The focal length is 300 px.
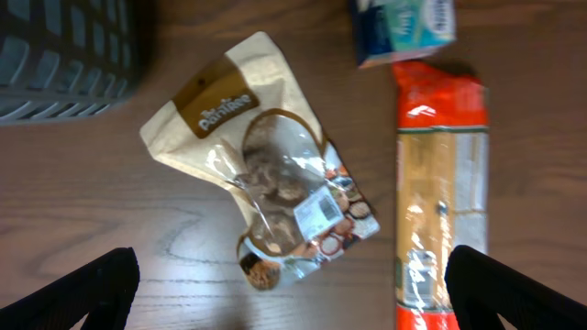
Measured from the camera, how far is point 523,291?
63 mm

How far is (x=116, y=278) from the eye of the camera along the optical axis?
0.279ft

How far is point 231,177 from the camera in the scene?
0.846ft

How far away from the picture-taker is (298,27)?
0.29 m

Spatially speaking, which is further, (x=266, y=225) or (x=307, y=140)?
(x=307, y=140)

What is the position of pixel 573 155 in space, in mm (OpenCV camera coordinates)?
(301, -9, 314)

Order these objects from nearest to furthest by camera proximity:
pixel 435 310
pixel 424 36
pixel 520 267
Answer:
pixel 424 36 < pixel 435 310 < pixel 520 267

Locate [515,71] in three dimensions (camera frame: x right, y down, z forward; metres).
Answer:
(0.231, -0.095, 0.304)

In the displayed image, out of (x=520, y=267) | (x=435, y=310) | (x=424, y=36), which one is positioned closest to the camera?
(x=424, y=36)

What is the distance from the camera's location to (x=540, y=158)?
1.027ft

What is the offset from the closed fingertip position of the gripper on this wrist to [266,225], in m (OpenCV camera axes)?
(-0.022, 0.022, 0.176)

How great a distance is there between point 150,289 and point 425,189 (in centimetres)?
30.2

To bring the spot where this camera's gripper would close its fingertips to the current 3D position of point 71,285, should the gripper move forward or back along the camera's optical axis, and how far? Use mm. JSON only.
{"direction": "back", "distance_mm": 24}

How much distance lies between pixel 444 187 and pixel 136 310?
0.34 metres

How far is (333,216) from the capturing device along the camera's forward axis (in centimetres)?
30.5

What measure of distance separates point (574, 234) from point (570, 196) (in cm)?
4.2

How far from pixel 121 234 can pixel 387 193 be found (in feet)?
0.93

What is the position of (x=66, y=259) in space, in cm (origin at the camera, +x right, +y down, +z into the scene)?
(-23.7, 10.2, 31.2)

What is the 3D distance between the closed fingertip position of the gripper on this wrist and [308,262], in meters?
0.20

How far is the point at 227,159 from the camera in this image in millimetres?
255

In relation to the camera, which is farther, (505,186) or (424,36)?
(505,186)

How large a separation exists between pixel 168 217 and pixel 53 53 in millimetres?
191

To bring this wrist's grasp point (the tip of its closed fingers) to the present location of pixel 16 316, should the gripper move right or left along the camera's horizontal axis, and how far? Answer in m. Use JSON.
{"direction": "left", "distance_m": 0.055}

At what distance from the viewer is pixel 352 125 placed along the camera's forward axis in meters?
0.31

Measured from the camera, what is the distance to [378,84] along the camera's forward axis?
30.2 centimetres

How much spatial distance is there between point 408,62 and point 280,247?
0.714 ft
